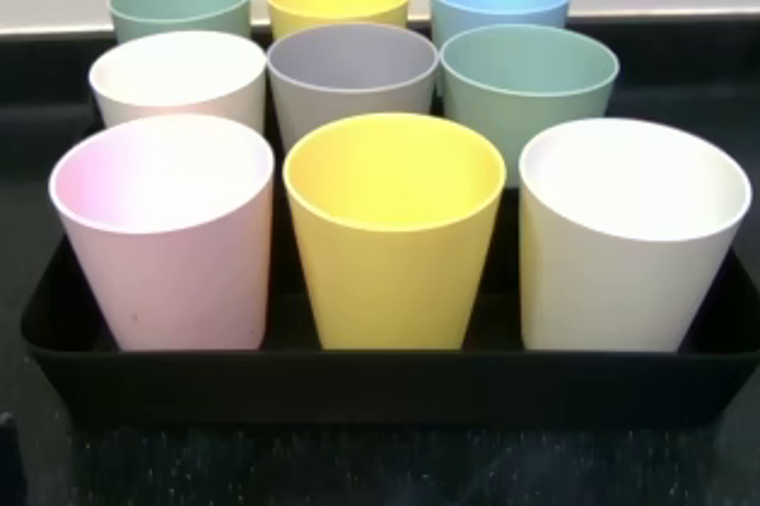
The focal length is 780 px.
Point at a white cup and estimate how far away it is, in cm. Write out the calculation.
Location: (635, 191)
Opposite edges: (635, 121), (635, 350)
Apparent size = 350 − 121 = 229 px
True size ≈ 8.3 cm
Distance from the camera = focal length × true size ÷ apparent size = 780 × 8.3 ÷ 229 = 28.3 cm
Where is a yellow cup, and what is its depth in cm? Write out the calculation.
Location: (394, 177)
Opposite edges: (393, 114), (393, 348)
Apparent size = 348 − 114 = 234 px
True size ≈ 8.8 cm
Distance from the camera = focal length × true size ÷ apparent size = 780 × 8.8 ÷ 234 = 29.3 cm
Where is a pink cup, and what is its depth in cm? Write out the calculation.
Location: (162, 181)
Opposite edges: (161, 116), (161, 348)
Apparent size = 348 − 116 = 232 px
True size ≈ 8.4 cm
Distance from the camera = focal length × true size ÷ apparent size = 780 × 8.4 ÷ 232 = 28.2 cm
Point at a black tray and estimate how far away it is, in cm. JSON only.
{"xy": [285, 384], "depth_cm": 27.5}
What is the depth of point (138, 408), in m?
0.282
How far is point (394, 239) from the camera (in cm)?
24.3
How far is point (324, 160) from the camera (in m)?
0.291
